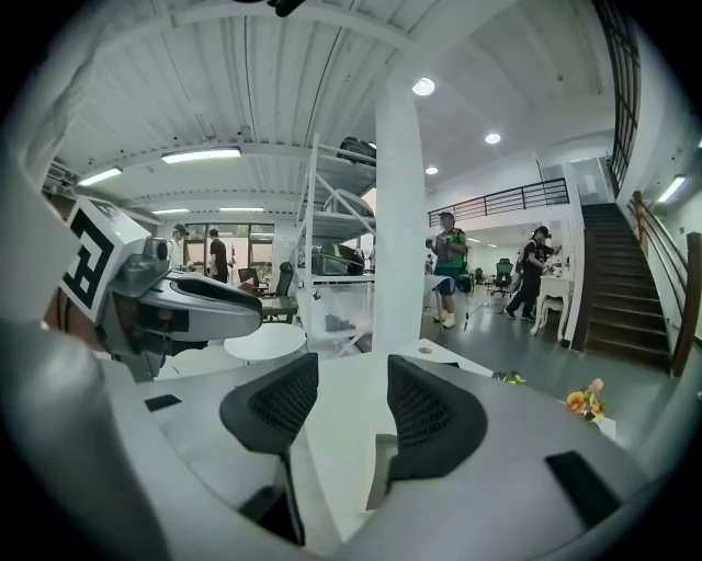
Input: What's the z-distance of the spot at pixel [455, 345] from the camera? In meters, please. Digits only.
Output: 1.60
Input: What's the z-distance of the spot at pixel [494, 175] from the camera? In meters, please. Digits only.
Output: 3.78
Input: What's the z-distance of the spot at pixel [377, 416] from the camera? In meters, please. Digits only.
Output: 0.32
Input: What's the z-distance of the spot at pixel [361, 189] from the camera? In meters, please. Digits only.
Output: 1.53
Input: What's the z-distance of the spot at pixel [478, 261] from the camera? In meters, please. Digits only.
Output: 4.93
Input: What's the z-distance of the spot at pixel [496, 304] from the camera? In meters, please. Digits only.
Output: 3.00
